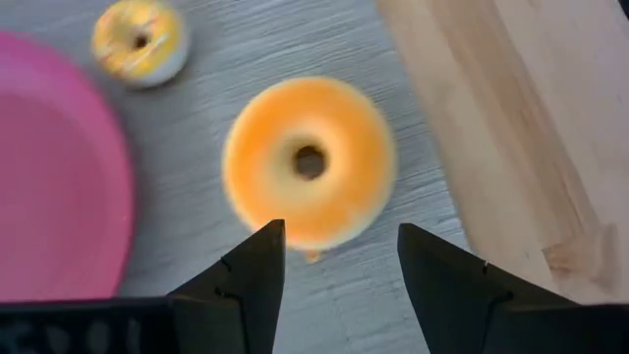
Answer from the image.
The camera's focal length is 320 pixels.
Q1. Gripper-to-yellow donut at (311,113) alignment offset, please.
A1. left by 0.013 metres and up by 0.034 metres

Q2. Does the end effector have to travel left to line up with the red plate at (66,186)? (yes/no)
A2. yes

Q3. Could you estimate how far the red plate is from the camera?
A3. approximately 0.178 metres

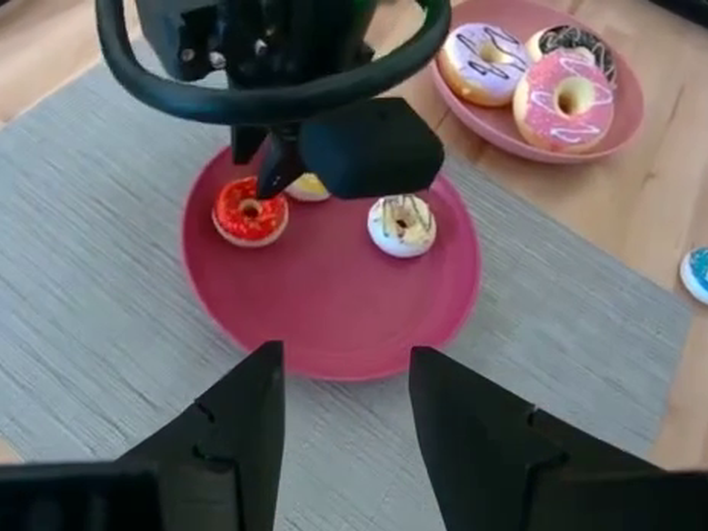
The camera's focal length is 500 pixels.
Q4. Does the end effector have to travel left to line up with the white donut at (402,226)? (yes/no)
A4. no

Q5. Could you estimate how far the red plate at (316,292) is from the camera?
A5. approximately 0.334 metres

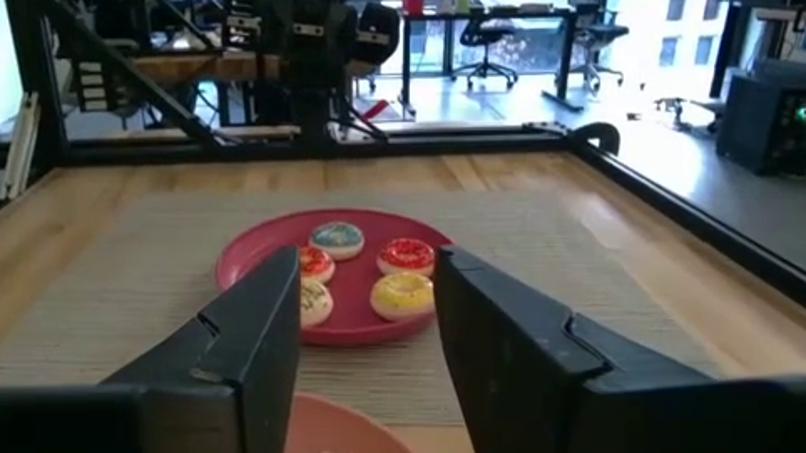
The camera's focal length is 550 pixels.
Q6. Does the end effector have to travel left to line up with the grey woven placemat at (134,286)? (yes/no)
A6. yes

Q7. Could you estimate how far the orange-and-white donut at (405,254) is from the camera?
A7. approximately 0.452 metres

